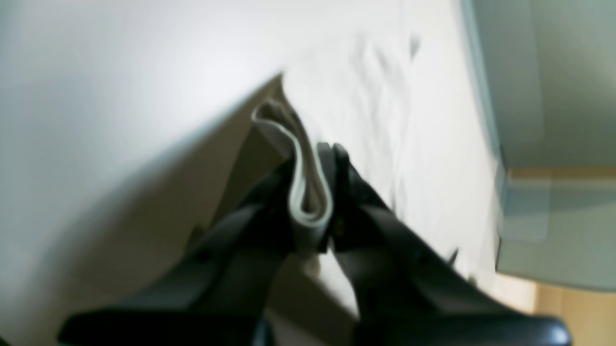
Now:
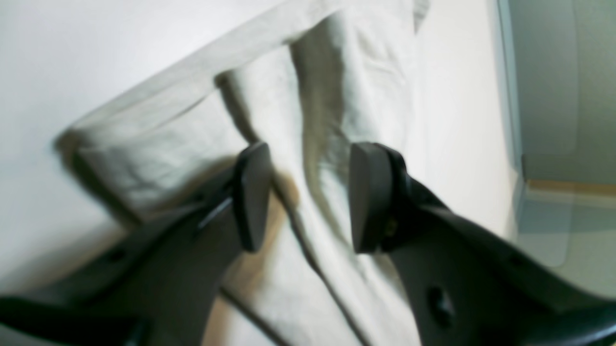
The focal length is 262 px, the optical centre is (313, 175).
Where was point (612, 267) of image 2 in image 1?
[586, 237]
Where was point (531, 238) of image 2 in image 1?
[515, 220]
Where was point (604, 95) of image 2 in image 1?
[558, 89]
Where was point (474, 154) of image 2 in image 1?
[452, 133]
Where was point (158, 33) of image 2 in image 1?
[269, 32]
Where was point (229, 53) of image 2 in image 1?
[298, 43]
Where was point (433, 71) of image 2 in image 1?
[413, 66]
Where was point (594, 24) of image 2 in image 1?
[540, 33]
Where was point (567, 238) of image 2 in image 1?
[547, 216]
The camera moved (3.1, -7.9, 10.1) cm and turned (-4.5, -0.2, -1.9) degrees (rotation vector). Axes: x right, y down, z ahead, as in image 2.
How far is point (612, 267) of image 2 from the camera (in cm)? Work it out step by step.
Same point in image 1: (586, 237)
Lens distortion: too large to triangulate
Estimated depth ≈ 59.5 cm
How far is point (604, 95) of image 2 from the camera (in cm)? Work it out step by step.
Same point in image 1: (558, 89)
Lens distortion: too large to triangulate
Estimated depth ≈ 49.9 cm
